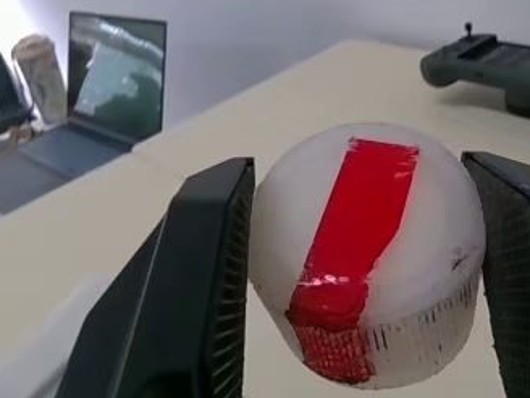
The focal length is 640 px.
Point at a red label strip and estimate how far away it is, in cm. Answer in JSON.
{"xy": [357, 228], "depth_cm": 8.3}
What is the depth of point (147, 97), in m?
1.063
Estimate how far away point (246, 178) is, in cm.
8.8
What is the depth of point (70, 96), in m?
1.229
